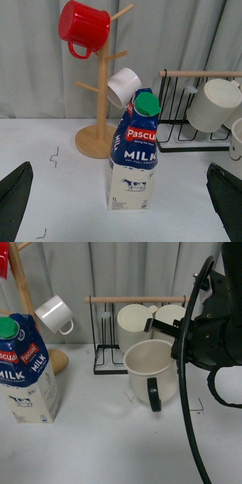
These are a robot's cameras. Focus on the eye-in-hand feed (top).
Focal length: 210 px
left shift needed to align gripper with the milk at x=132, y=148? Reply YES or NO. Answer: NO
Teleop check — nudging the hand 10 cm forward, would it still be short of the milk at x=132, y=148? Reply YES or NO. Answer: YES
